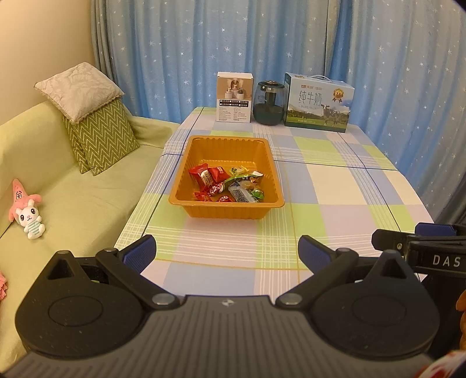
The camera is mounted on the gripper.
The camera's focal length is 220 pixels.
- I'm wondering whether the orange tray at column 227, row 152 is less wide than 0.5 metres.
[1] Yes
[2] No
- [1]
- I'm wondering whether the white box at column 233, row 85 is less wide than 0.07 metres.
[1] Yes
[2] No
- [2]
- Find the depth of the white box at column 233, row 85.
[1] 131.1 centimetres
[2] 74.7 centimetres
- [2]
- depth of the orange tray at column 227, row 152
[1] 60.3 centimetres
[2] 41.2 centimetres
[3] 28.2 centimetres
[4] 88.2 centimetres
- [1]
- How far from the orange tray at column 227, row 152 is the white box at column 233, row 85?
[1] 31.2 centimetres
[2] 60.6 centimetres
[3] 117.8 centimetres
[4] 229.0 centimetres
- [1]
